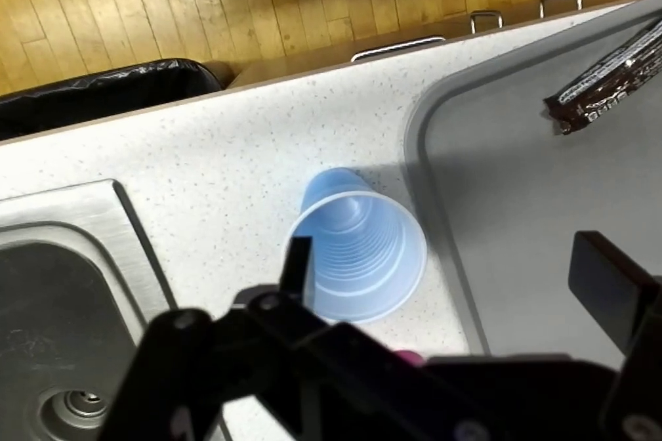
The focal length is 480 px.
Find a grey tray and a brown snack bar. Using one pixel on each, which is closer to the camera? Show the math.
Grey tray: at (653, 177), depth ≈ 43.8 cm
Brown snack bar: at (661, 42), depth ≈ 36.9 cm
Depths: 36.9 < 43.8
Closer: brown snack bar
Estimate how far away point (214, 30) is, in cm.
114.6
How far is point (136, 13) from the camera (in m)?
1.110
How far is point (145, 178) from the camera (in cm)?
38.3
